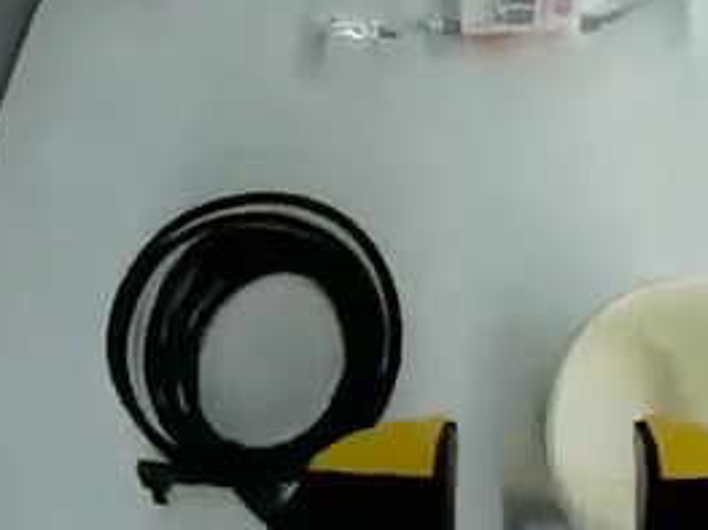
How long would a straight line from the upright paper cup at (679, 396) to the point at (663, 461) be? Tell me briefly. About 4.9 centimeters apart.
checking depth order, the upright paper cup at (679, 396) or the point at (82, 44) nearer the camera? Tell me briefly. the upright paper cup at (679, 396)
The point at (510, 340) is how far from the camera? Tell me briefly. 20.2 centimeters.
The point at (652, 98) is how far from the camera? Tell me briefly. 20.8 centimeters, roughly.
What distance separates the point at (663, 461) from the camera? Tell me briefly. Depth: 8.6 centimeters.
